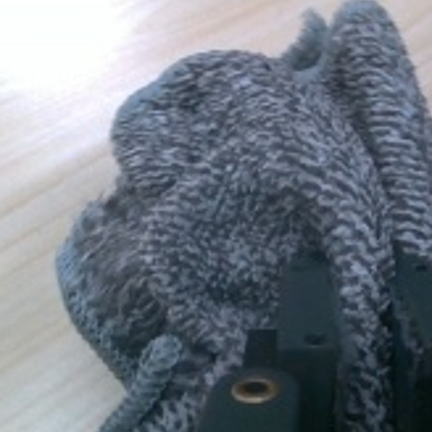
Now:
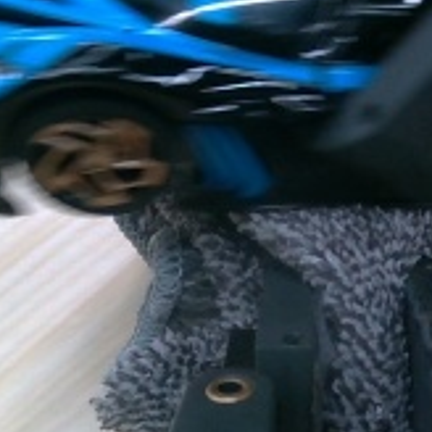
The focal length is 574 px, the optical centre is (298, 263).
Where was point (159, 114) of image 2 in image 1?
moved
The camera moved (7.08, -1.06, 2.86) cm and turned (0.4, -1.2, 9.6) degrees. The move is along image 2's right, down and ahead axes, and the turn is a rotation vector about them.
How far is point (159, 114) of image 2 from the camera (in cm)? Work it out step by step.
Match in image 1: it moved, so can't triangulate
Depth: about 8.6 cm
